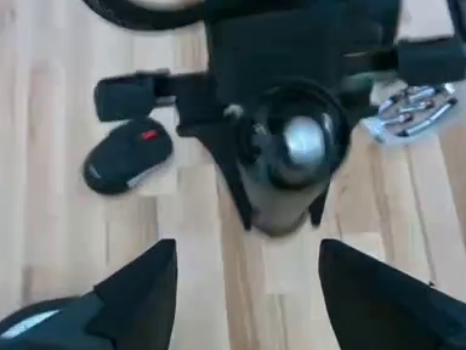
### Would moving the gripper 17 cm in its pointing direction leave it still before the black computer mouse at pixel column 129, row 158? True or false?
true

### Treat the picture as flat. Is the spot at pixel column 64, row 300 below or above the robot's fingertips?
below

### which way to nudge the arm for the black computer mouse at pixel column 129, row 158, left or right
left

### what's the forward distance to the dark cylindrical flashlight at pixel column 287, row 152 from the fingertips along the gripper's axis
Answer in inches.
2.0 in

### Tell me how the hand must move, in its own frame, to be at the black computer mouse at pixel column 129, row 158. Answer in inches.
4.3 in to the left; 2.3 in down; 13.0 in forward

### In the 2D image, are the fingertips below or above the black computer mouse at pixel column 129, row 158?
below

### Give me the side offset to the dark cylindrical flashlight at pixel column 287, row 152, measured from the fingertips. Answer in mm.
17 mm to the right

